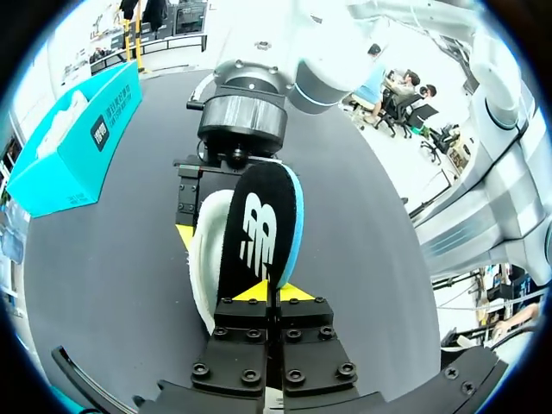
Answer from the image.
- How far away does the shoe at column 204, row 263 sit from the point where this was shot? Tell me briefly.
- The camera sees the shoe at column 204, row 263 at a depth of 15.2 cm.
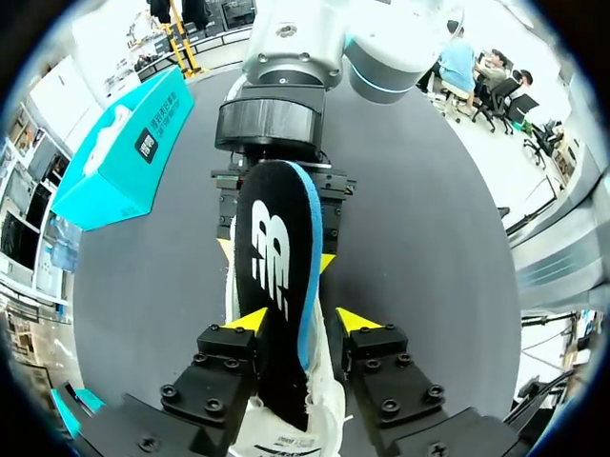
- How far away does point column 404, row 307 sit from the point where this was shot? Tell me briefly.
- The camera sees point column 404, row 307 at a depth of 21.6 cm.
